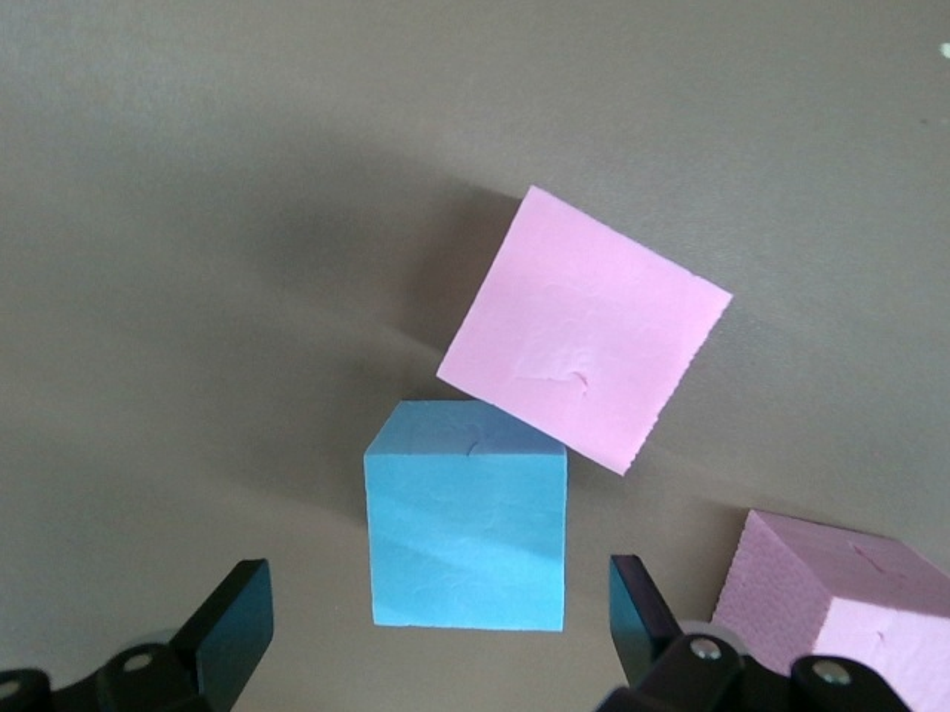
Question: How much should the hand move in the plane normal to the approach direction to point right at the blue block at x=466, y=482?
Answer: right 0.7 cm; up 2.1 cm

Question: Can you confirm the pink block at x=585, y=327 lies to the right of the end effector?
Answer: yes

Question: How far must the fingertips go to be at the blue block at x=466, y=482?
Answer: 2.5 cm

